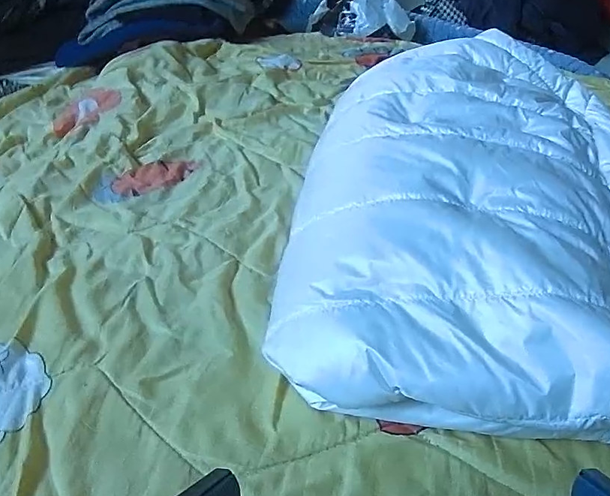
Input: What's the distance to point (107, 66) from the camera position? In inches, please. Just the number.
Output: 26.2
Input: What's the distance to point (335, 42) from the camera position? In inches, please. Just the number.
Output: 32.9
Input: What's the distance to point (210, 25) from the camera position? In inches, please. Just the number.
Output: 30.4
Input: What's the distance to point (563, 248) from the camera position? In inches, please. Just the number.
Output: 9.6
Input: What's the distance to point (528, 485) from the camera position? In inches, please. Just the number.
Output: 9.1
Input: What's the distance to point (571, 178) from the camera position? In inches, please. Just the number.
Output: 11.4
